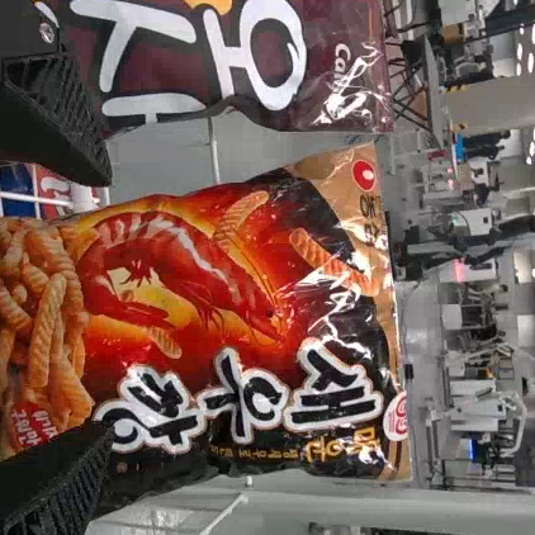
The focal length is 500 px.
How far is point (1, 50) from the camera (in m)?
0.11
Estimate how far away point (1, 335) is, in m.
0.23
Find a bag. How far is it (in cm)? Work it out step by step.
Pixel: (217, 322)
Opposite edges: (170, 196), (201, 478)
Apparent span = √((201 - 170)² + (478 - 196)²) = 284 px
Physical span ≈ 13.8 cm
Distance = focal length × physical span / apparent span = 500 × 13.8 / 284 = 24.3 cm
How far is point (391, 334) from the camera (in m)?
0.24
